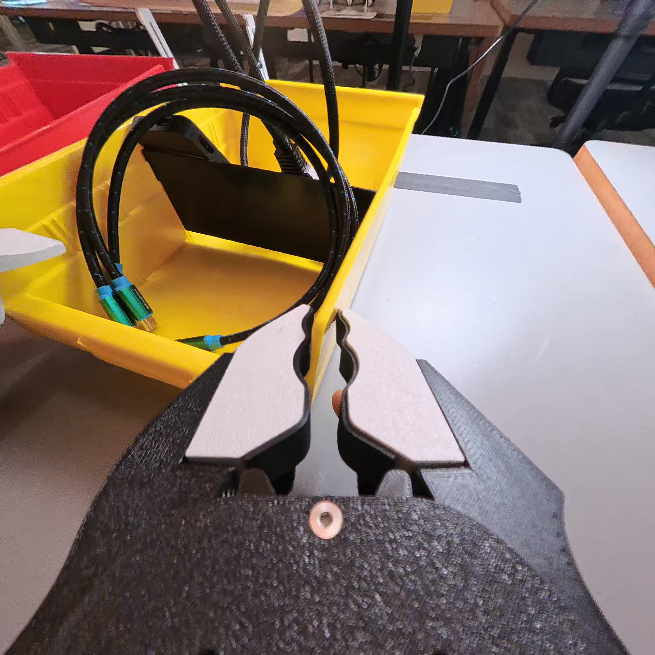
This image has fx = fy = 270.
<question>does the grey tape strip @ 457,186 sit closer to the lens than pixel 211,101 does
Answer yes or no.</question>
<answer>No.</answer>
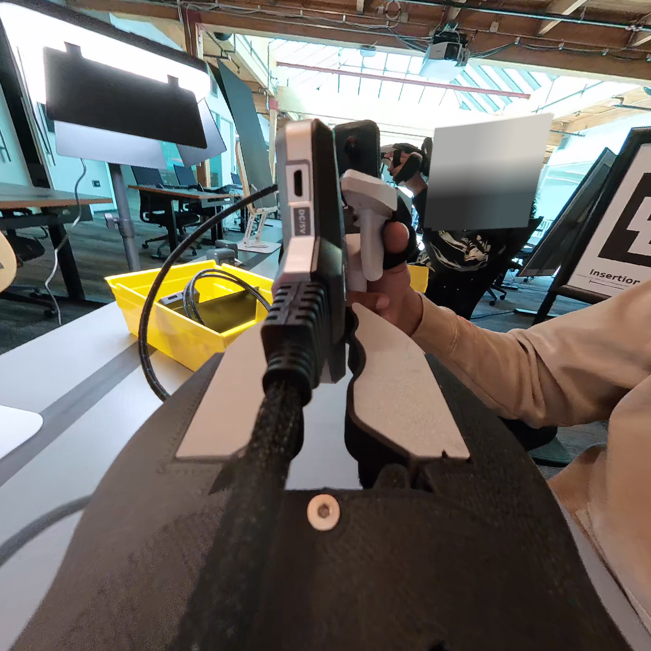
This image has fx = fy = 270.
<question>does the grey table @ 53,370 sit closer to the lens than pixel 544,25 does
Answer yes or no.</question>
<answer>Yes.</answer>
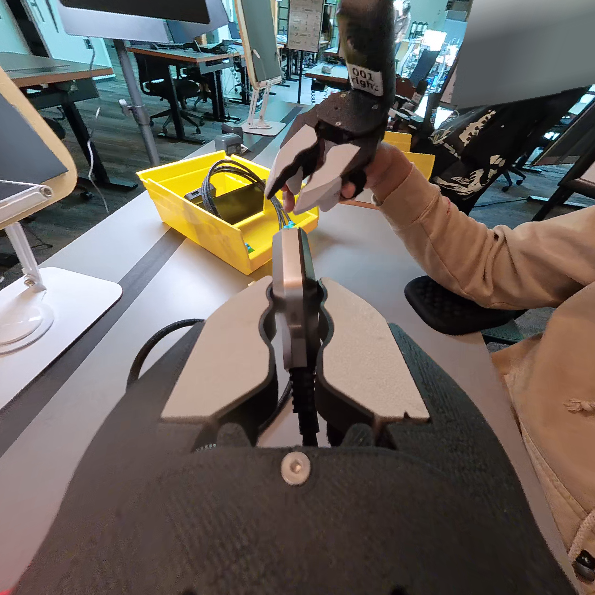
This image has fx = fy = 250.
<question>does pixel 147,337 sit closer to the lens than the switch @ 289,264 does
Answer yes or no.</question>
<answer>No.</answer>
